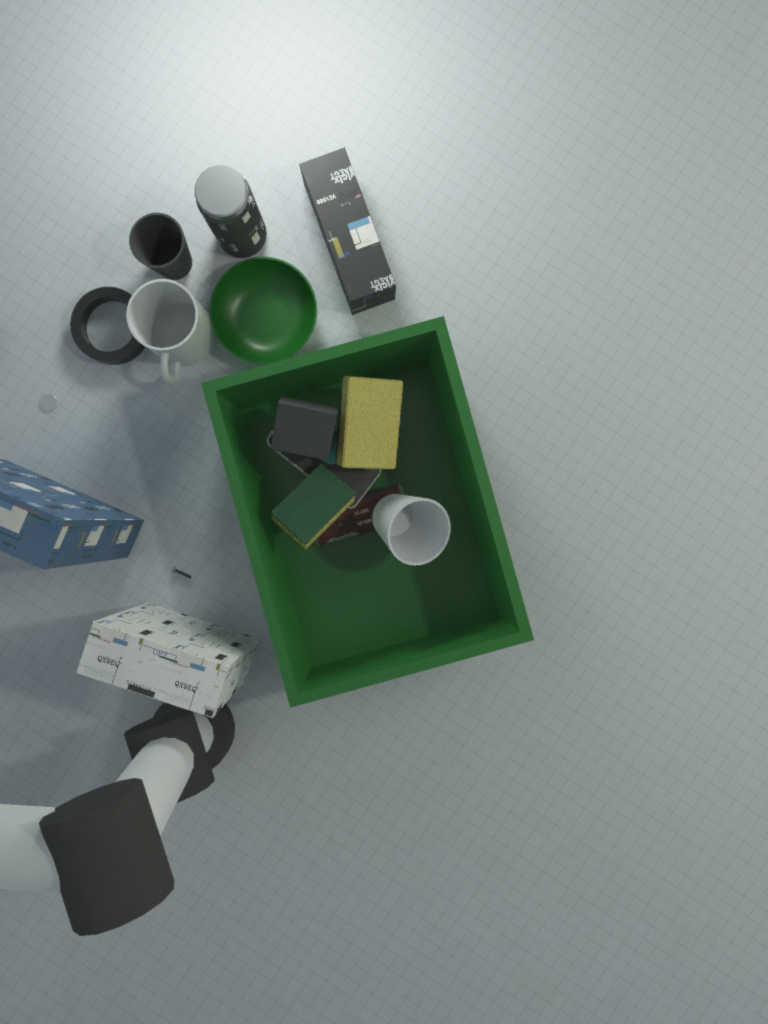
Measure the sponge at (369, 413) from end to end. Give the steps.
Actual span: about 10.9 cm
Edge pixels: (365, 467), (372, 378)
Apparent span = sqrt((372 - 365)^2 + (467 - 378)^2) = 89 px
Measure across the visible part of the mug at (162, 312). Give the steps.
Actual span: about 12.0 cm
Edge pixels: (144, 285), (196, 362)
Apparent span = sqrt((196 - 144)^2 + (362 - 285)^2) = 93 px
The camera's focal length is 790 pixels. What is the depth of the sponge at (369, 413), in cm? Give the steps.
Distance from the camera = focal length * actual span / apparent span = 790 * 10.9 / 89 = 96.8 cm
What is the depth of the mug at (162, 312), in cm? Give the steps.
Distance from the camera = focal length * actual span / apparent span = 790 * 12.0 / 93 = 101.9 cm
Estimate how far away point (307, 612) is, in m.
1.100
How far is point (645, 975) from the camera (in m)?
1.097
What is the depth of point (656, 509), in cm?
110.5
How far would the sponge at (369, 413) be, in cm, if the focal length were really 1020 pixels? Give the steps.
Distance from the camera = focal length * actual span / apparent span = 1020 * 10.9 / 89 = 124.9 cm
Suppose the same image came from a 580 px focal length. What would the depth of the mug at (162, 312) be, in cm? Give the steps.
Distance from the camera = focal length * actual span / apparent span = 580 * 12.0 / 93 = 74.8 cm
